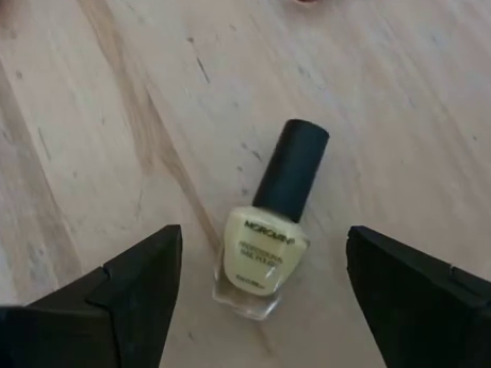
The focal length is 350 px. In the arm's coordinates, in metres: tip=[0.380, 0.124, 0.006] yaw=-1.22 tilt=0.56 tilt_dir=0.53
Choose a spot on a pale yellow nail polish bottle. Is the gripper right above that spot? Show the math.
Pale yellow nail polish bottle: pixel (265, 240)
Where the gripper would land: (261, 236)
Gap right in the picture ~ 0.001 m
Gap up in the picture ~ -0.001 m
Picture right, in the arm's axes = (cos(yaw), sin(yaw)) = (cos(-1.22), sin(-1.22)) = (0.344, -0.939)
Picture up, in the arm's axes = (-sin(yaw), cos(yaw)) = (0.939, 0.344)
Move = gap right * picture right + gap up * picture up = 0.001 * (0.344, -0.939) + (-0.001) * (0.939, 0.344) = (-0.001, -0.001) m
Goal = tip + move = (0.380, 0.124) + (-0.001, -0.001) = (0.379, 0.123) m
Length of the move = sqrt((-0.001)**2 + (-0.001)**2) = 0.001 m
Lined up (within 0.02 m)? 0.001 < 0.02, so yes
